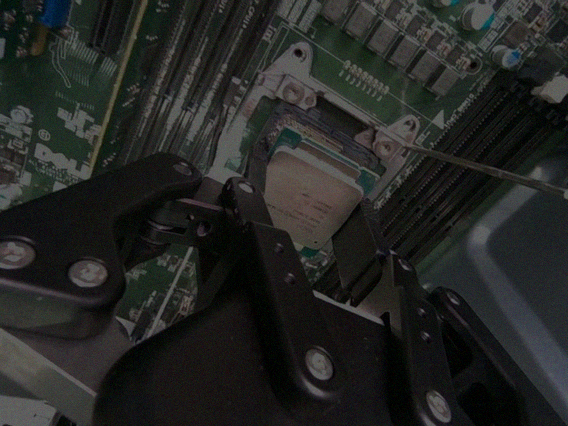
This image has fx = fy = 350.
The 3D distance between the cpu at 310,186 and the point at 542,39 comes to 10 cm.
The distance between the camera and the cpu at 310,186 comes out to 14 cm.
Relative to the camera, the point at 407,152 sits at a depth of 15 cm.
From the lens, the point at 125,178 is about 9 cm away.
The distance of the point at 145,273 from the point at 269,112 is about 12 cm.
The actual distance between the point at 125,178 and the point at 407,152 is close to 12 cm.
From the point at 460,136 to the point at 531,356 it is 9 cm.
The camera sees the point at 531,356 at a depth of 13 cm.
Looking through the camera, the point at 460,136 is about 15 cm away.
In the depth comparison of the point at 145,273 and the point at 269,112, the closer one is the point at 269,112.
